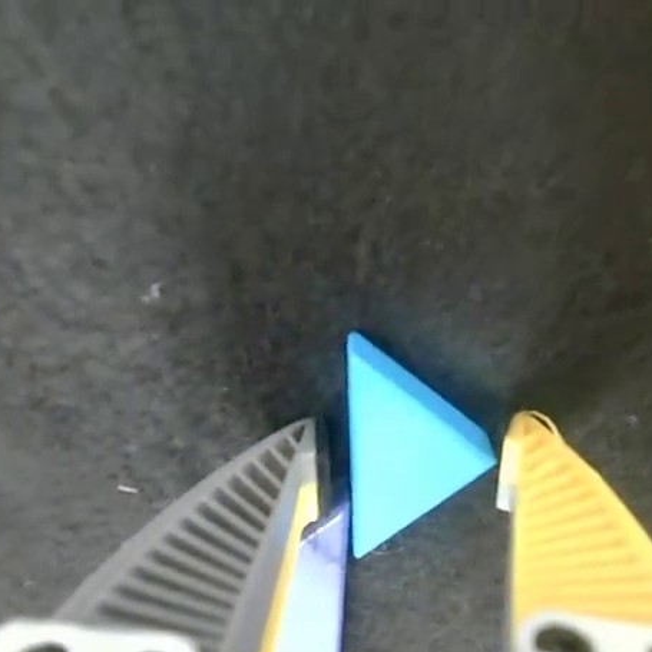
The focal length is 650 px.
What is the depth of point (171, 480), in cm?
11.2
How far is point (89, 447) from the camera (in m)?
0.11
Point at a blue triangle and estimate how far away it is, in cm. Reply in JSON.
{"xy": [419, 450], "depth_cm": 10.8}
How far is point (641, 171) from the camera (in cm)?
8.8
